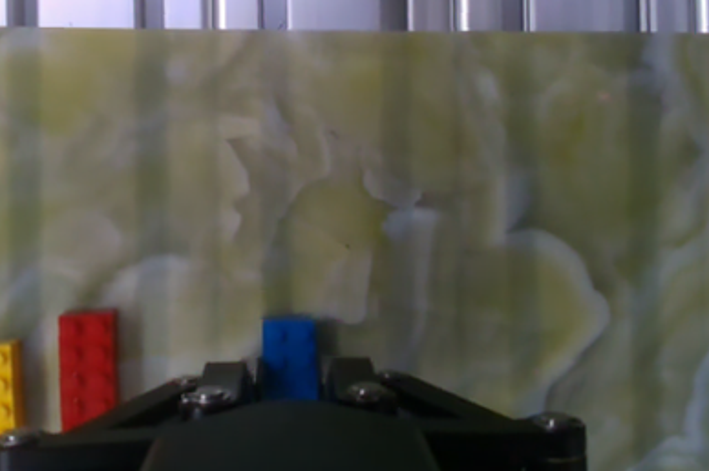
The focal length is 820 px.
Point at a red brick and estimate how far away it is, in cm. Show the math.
Position in the image: (88, 367)
Opposite edges: (58, 370), (117, 369)
Apparent span = √((117 - 58)² + (370 - 369)²) = 59 px
Physical span ≈ 1.8 cm
Depth = focal length · physical span / apparent span = 820 · 1.8 / 59 = 25.0 cm
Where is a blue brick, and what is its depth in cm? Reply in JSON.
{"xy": [289, 353], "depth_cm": 23.6}
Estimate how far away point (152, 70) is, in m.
0.27
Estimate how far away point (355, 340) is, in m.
0.27
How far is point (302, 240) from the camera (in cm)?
26.6
